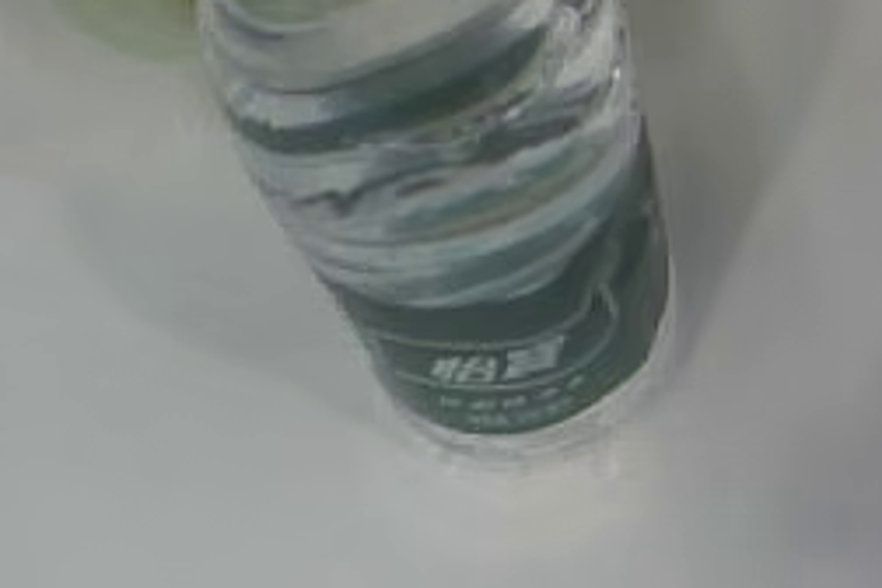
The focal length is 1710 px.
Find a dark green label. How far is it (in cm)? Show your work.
Location: (519, 362)
Edge pixels: (391, 386), (665, 253)
Size in pixels = sqrt((665 - 391)**2 + (386 - 253)**2) = 305 px
True size ~ 5.3 cm
Depth = focal length * true size / size in pixels = 1710 * 5.3 / 305 = 29.7 cm
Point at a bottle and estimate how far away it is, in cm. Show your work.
Location: (418, 54)
Edge pixels: (222, 101), (618, 14)
Size in pixels = sqrt((618 - 222)**2 + (101 - 14)**2) = 405 px
True size ~ 5.7 cm
Depth = focal length * true size / size in pixels = 1710 * 5.7 / 405 = 24.1 cm
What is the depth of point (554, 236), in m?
0.256
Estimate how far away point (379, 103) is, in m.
0.226
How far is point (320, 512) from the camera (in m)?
0.344
